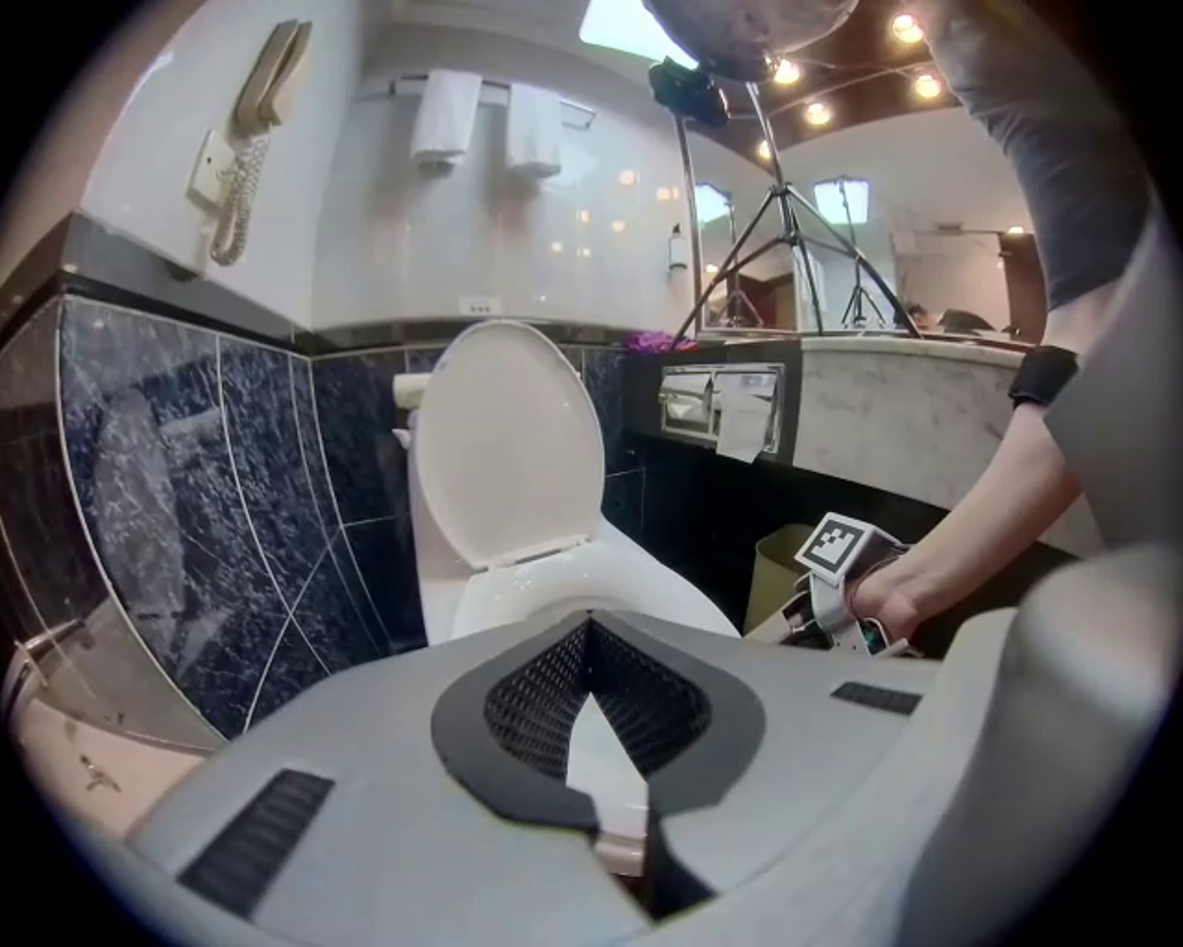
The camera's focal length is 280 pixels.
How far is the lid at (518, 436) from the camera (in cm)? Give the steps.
True size ≈ 34.7 cm
Endpoints: (416, 466), (594, 415)
Apparent size = √((594 - 416)² + (466 - 415)²) = 185 px
Depth = focal length × true size / apparent size = 280 × 34.7 / 185 = 52.5 cm
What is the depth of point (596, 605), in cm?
46.1
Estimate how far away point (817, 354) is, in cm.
35.8
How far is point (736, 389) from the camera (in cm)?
50.9
